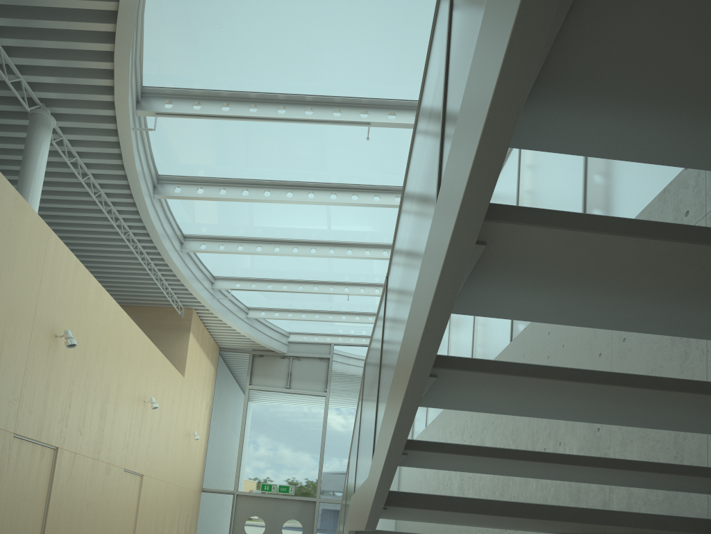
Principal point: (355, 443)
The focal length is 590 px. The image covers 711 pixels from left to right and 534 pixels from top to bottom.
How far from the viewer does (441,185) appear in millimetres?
1288

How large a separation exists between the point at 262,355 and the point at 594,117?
14087mm

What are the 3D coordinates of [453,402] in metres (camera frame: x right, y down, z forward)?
(0.33, -0.14, 1.97)

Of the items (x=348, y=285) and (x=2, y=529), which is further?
(x=348, y=285)

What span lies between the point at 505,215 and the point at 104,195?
25.3 feet

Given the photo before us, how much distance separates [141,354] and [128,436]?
1259mm

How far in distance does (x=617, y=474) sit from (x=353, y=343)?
1298cm

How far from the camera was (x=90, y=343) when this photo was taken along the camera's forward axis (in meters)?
7.03

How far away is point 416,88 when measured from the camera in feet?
20.4

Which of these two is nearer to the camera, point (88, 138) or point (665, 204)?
point (665, 204)

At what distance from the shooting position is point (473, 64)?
103 centimetres

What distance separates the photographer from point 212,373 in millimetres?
14137

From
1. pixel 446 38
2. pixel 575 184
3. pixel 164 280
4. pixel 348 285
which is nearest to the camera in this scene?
pixel 446 38

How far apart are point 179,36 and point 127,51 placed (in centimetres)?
74

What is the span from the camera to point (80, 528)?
23.7ft

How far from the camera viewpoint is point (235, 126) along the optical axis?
685cm

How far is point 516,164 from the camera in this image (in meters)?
6.60

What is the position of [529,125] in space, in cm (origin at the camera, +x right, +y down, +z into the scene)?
(32, -59, 110)

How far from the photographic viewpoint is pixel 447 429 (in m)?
8.94

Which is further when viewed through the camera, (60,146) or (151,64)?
(60,146)

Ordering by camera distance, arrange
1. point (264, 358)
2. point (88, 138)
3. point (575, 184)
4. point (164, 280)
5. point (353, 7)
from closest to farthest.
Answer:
point (575, 184)
point (353, 7)
point (88, 138)
point (164, 280)
point (264, 358)

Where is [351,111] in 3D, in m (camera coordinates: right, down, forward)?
(-0.04, -3.63, 6.45)

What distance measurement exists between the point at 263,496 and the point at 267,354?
354 centimetres
